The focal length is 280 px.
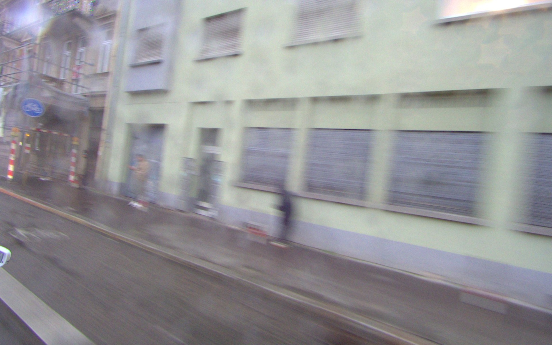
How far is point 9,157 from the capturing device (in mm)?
10729

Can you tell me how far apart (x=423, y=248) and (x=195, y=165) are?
271 inches

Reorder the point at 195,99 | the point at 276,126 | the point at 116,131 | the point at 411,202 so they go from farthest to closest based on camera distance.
the point at 116,131 → the point at 195,99 → the point at 276,126 → the point at 411,202

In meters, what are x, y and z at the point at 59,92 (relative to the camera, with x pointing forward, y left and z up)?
(11.38, 8.76, 3.39)

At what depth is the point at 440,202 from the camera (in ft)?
18.7

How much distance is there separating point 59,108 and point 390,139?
1304 cm

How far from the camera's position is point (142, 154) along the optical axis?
1088cm

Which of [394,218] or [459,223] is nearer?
[459,223]

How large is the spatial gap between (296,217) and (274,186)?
1.50m

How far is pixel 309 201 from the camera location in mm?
6897

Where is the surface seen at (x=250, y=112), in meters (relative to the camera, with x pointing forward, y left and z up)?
(8.25, 0.78, 1.91)

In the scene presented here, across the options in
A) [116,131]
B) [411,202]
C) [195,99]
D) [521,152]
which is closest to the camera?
[521,152]

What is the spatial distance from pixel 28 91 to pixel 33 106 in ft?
1.52

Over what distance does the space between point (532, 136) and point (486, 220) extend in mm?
1634

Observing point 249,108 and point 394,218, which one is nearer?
point 394,218

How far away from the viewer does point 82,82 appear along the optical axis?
43.2ft

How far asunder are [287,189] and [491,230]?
3.94m

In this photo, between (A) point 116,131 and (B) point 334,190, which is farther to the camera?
(A) point 116,131

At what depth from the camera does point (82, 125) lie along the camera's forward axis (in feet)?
42.2

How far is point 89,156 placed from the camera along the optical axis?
13086 millimetres

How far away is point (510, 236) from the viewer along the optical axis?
16.1 ft

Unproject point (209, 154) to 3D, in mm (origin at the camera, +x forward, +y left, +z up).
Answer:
(9114, 2172, 791)

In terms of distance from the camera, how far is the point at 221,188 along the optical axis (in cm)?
836
